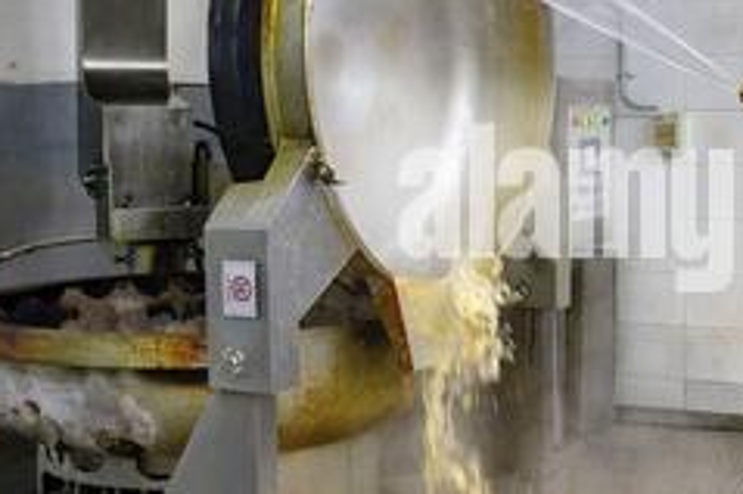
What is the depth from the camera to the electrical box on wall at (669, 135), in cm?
546.5
